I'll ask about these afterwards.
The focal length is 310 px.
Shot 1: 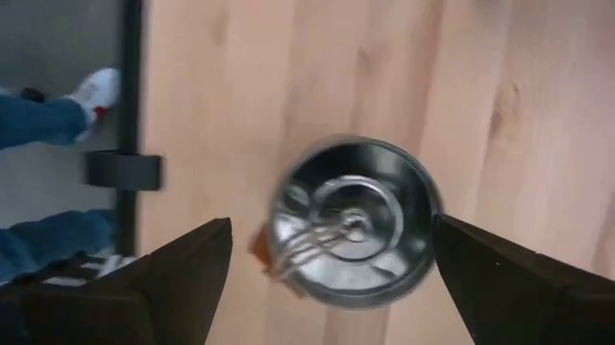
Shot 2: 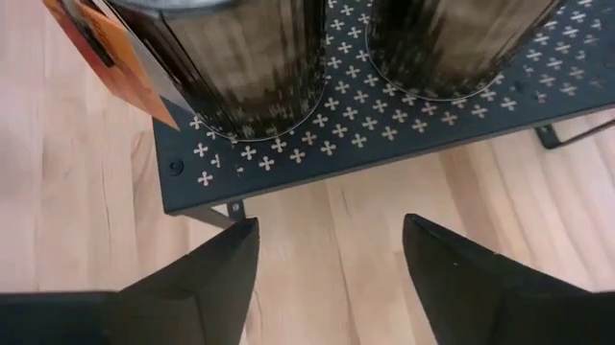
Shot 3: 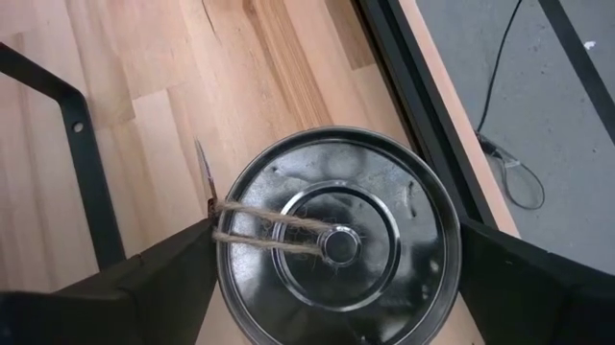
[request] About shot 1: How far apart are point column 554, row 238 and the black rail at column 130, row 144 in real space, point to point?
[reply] 308 millimeters
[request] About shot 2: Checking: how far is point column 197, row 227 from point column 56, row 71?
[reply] 244 millimeters
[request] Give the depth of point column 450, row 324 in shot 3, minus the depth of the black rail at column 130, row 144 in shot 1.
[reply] -51 millimeters
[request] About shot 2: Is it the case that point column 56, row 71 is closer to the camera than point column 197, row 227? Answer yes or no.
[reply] no
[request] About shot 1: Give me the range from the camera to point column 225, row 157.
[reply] 225 millimeters
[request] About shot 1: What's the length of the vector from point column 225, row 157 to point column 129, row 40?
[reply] 107 millimeters
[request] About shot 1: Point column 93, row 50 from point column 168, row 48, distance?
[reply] 1104 millimeters
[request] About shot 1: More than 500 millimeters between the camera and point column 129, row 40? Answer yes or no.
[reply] no
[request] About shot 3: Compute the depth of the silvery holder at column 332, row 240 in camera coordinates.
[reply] 109 millimeters
